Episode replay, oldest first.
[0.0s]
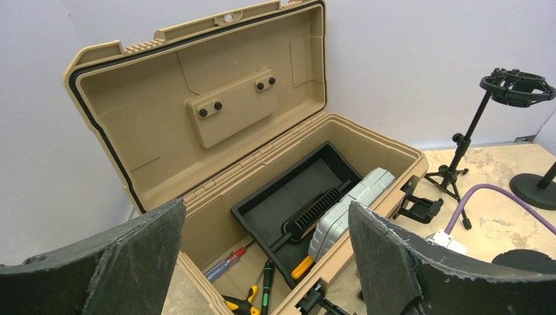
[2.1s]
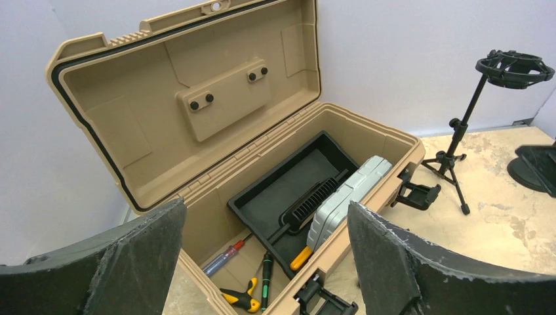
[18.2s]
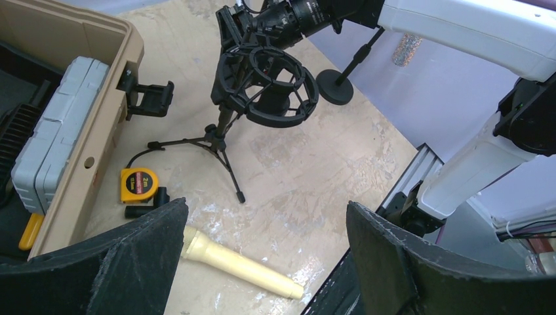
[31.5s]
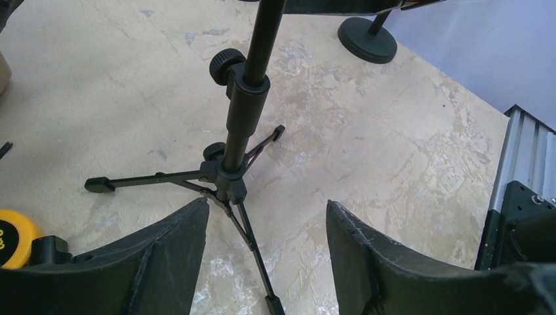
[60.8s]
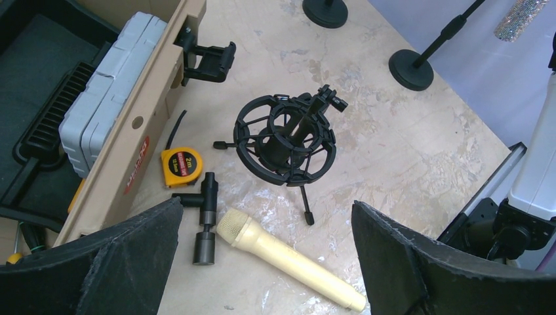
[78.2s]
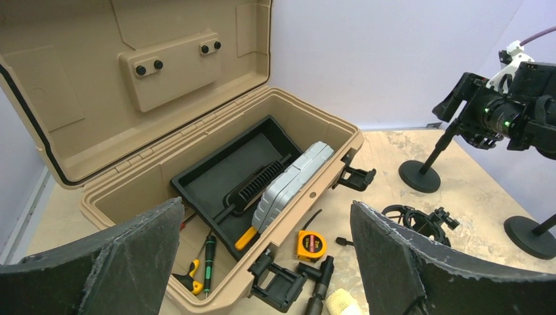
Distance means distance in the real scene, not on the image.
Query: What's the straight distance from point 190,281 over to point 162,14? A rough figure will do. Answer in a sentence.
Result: The estimated distance from point 162,14 to point 190,281 is 41 cm.
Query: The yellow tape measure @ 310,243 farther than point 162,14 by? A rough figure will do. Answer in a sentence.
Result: Along the optical axis, the yellow tape measure @ 310,243 is offset behind point 162,14 by 14 cm.
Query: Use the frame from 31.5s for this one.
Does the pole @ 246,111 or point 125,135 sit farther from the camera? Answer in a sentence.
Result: As for the pole @ 246,111 and point 125,135, the farther away is point 125,135.
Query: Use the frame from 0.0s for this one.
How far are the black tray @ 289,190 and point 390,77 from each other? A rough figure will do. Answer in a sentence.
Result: From the black tray @ 289,190 to point 390,77 it is 37 cm.
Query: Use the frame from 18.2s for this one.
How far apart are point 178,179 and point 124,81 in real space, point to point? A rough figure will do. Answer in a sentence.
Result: Point 178,179 and point 124,81 are 19 cm apart.
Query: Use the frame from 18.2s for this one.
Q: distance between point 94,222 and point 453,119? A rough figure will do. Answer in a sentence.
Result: Between point 94,222 and point 453,119, the distance is 79 cm.
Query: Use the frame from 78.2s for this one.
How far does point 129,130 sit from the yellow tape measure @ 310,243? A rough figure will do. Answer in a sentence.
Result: The real-world distance between the yellow tape measure @ 310,243 and point 129,130 is approximately 37 cm.
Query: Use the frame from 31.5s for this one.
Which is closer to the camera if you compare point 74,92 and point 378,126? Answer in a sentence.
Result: Of point 74,92 and point 378,126, the lower depth value goes to point 74,92.
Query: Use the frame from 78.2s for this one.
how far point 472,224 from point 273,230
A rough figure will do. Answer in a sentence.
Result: Between point 472,224 and point 273,230, the distance is 56 cm.
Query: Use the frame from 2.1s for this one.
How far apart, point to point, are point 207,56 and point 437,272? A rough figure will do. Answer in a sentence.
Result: Point 207,56 and point 437,272 are 44 cm apart.
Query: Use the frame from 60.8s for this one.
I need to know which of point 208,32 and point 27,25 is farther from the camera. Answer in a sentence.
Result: Of point 208,32 and point 27,25, the one with the larger depth is point 208,32.
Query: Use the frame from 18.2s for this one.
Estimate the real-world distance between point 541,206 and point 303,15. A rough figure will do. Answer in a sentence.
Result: Point 303,15 lies at a distance from point 541,206 of about 73 cm.
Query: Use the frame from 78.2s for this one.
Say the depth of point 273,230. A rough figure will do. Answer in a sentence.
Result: In camera coordinates, point 273,230 has a depth of 37 cm.
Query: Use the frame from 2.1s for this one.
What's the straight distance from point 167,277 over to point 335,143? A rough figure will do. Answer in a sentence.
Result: From point 167,277 to point 335,143 it is 53 cm.
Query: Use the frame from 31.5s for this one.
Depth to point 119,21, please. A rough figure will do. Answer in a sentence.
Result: Point 119,21 has a depth from the camera of 36 cm.
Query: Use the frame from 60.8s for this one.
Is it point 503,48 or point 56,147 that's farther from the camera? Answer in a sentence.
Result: Given point 503,48 and point 56,147, the farther one from the lens is point 503,48.
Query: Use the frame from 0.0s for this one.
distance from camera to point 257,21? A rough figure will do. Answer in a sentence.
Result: From where the picture was taken, point 257,21 is about 43 cm away.
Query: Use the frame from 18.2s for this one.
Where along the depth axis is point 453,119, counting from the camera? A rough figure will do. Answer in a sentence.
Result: The distance from the camera to point 453,119 comes out to 70 cm.
